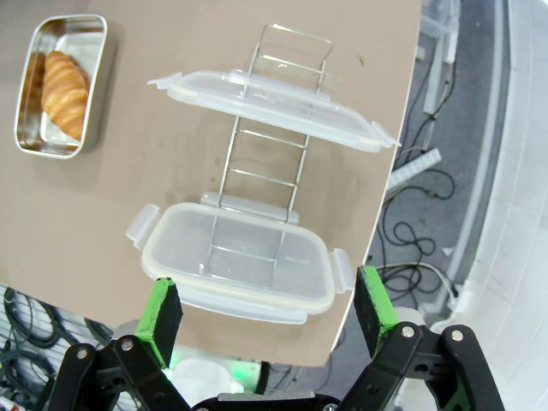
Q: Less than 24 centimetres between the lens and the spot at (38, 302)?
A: No
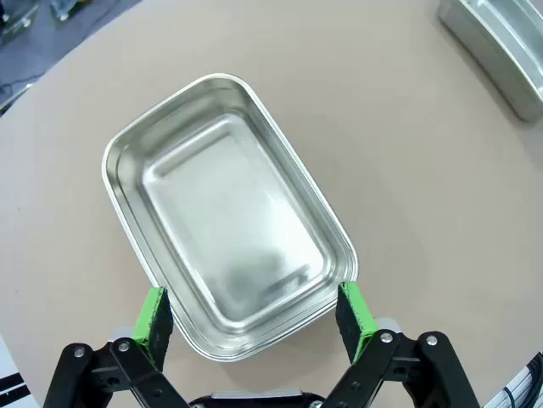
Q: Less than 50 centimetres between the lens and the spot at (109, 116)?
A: Yes
